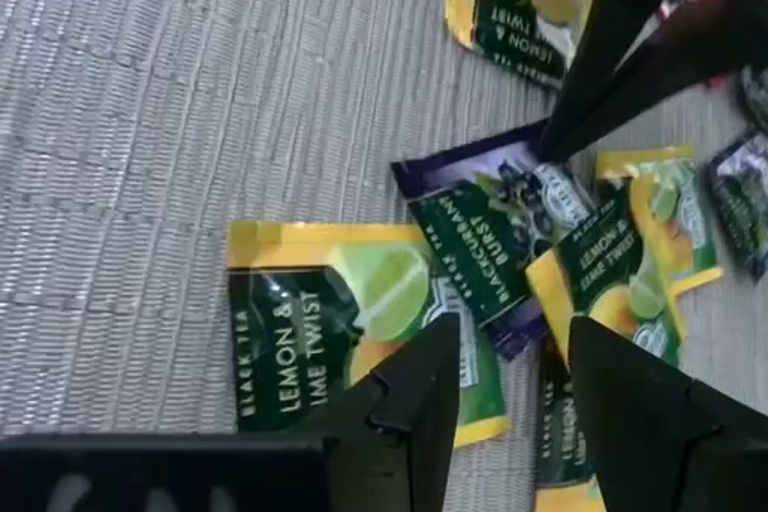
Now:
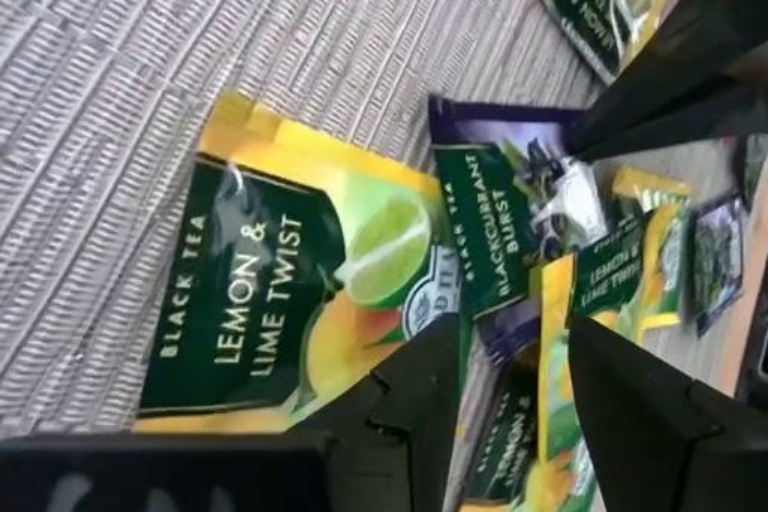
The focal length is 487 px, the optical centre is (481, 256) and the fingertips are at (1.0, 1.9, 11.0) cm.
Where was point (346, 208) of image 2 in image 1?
[349, 272]
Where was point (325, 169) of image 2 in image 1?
[325, 249]
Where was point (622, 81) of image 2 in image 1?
[567, 80]
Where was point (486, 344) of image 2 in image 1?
[501, 345]
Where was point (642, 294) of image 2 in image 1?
[656, 260]
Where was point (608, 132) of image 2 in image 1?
[565, 130]
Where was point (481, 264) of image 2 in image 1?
[476, 281]
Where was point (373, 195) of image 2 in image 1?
[369, 255]
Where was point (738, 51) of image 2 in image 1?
[637, 24]
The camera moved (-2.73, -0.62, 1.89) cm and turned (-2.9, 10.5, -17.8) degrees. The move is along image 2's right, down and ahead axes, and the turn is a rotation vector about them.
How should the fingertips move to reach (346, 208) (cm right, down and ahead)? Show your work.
Same point in image 1: (349, 272)
Lens distortion: small
Without the rotation = (349, 272) rotated by (2.9, -10.5, 17.8) degrees = (254, 189)
Parallax in x = 254 − 346 = -92 px
Pixels from centre = 254 − 481 = -227 px
Depth = (focal length × move right − pixels from centre × move ahead) / parallax = (487 × (-2.73) − (-227) × 1.89) / (-92) = (-1329.51 − (-429.03)) / (-92) = -900.48 / (-92) = 9.8 cm
Right of the camera = (x − centre x) × depth / focal length = (346 − 481) × 9.8 / 487 = -2.7 cm
Down from the camera = (y − centre y) × depth / focal length = (208 − 256) × 9.8 / 487 = -1.0 cm
Offset = (right, down, depth) − fingertips = (-2.7, -1.0, 9.8) − (1.0, 1.9, 11.0) = (-3.7, -2.9, -1.2) cm
Between the fingers? no
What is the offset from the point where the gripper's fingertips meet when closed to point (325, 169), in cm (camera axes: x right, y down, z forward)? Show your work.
Same point in image 1: (325, 249)
Lens distortion: small
Without the rotation = (325, 249) rotated by (2.9, -10.5, 17.8) degrees = (234, 157)
Parallax in x = 234 − 325 = -91 px
Pixels from centre = 234 − 481 = -247 px
Depth = (focal length × move right − pixels from centre × move ahead) / parallax = (487 × (-2.73) − (-247) × 1.89) / (-91) = (-1329.51 − (-466.83)) / (-91) = -862.68 / (-91) = 9.5 cm
Right of the camera = (x − centre x) × depth / focal length = (325 − 481) × 9.5 / 487 = -3.0 cm
Down from the camera = (y − centre y) × depth / focal length = (169 − 256) × 9.5 / 487 = -1.7 cm
Offset = (right, down, depth) − fingertips = (-3.0, -1.7, 9.5) − (1.0, 1.9, 11.0) = (-4.0, -3.6, -1.5) cm
Between the fingers? no
